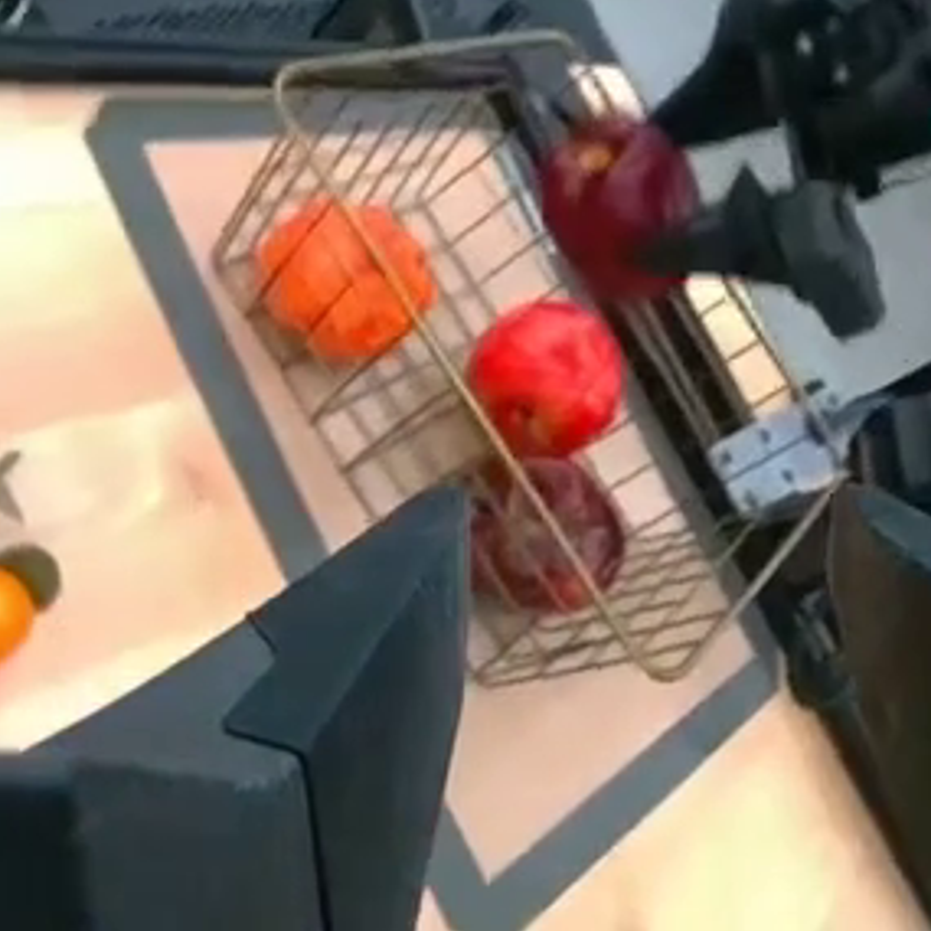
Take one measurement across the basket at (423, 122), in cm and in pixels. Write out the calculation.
Physical size ≈ 39.9 cm
Opposite edges: (342, 56), (707, 641)
Apparent size = √((707 - 342)² + (641 - 56)²) = 690 px
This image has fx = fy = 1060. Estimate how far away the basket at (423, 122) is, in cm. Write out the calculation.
Depth = focal length · physical size / apparent size = 1060 · 39.9 / 690 = 61.3 cm
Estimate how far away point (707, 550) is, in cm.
64.4
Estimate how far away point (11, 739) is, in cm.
35.1
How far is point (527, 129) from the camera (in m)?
0.703
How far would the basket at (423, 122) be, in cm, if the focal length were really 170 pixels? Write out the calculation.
Depth = focal length · physical size / apparent size = 170 · 39.9 / 690 = 9.8 cm
